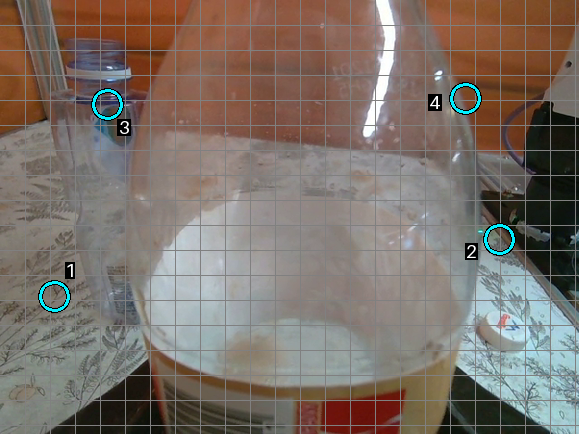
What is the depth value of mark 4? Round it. approx. 64 cm
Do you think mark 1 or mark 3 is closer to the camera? mark 3
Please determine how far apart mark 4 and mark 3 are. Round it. approx. 64 cm
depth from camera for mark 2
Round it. approx. 40 cm
